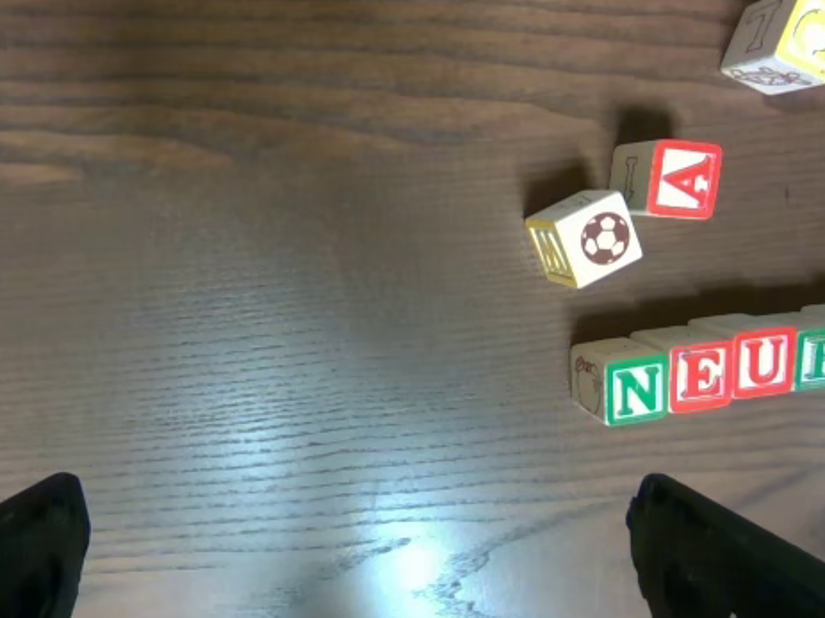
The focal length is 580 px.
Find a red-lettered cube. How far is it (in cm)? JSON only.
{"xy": [663, 170], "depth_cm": 23.0}
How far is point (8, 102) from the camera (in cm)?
22.4
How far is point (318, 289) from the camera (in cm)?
25.2
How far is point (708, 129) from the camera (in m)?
0.26
